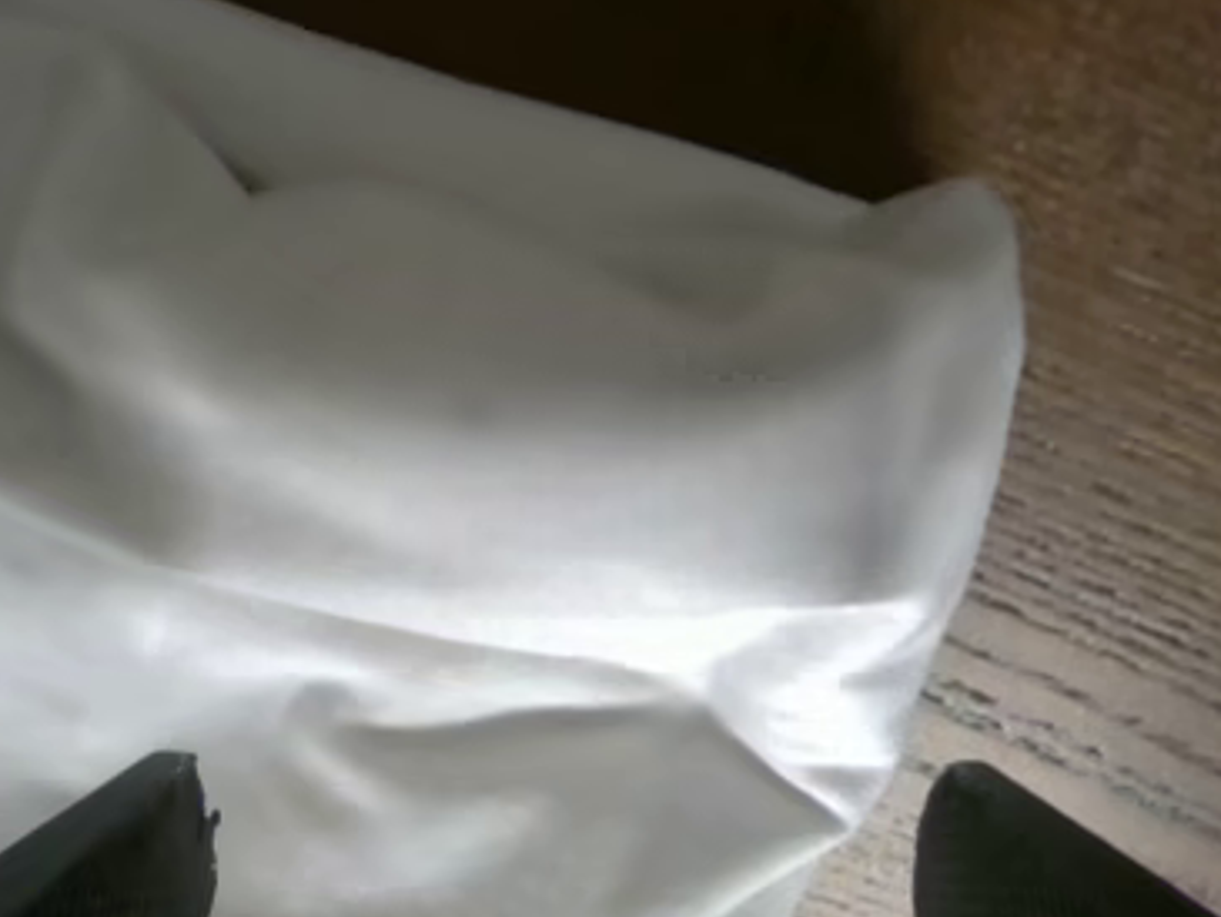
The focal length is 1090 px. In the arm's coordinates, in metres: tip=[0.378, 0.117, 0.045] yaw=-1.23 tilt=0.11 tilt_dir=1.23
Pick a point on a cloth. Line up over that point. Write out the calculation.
Cloth: pixel (456, 537)
Where the gripper would land: (585, 623)
Error right in the picture ~ -0.014 m
Error up in the picture ~ 0.011 m
Picture right, in the arm's axes = (cos(yaw), sin(yaw)) = (cos(-1.23), sin(-1.23)) = (0.334, -0.942)
Picture up, in the arm's axes = (-sin(yaw), cos(yaw)) = (0.942, 0.334)
Move = error right * picture right + error up * picture up = -0.014 * (0.334, -0.942) + 0.011 * (0.942, 0.334) = (0.006, 0.017) m
Target = tip + move = (0.378, 0.117) + (0.006, 0.017) = (0.384, 0.134) m
Length of the move = sqrt(0.006**2 + 0.017**2) = 0.018 m
Lined up before the move (within 0.02 m)? 0.018 < 0.02, so yes
